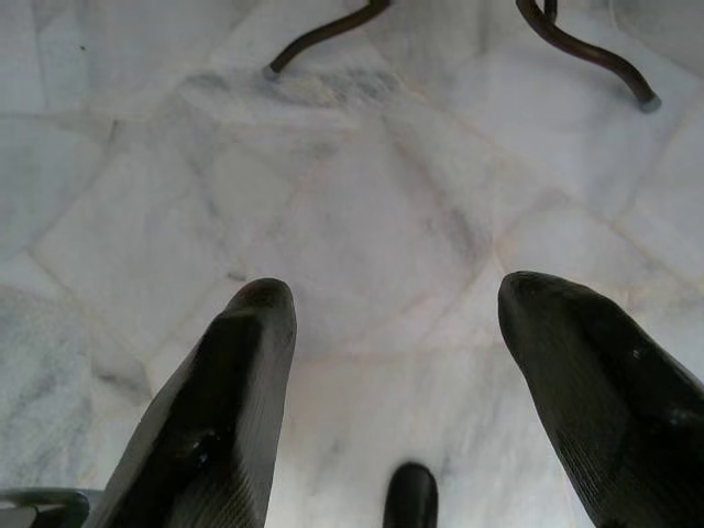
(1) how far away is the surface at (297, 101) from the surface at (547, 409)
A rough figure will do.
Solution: ~79 cm
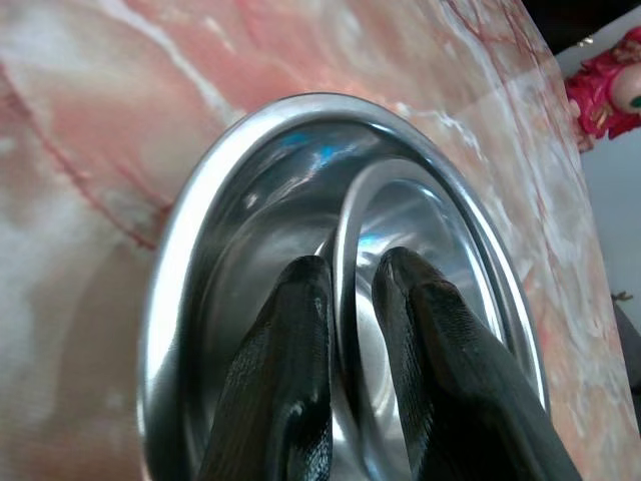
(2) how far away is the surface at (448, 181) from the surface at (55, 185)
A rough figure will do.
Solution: ~14 cm
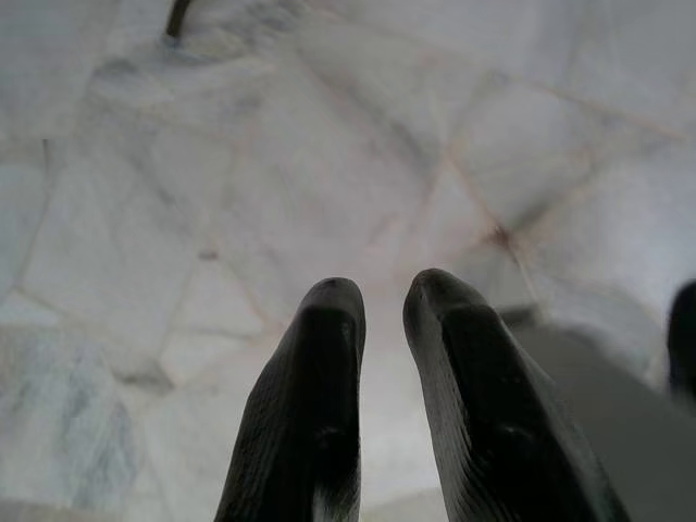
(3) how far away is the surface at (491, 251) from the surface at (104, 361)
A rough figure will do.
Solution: ~68 cm
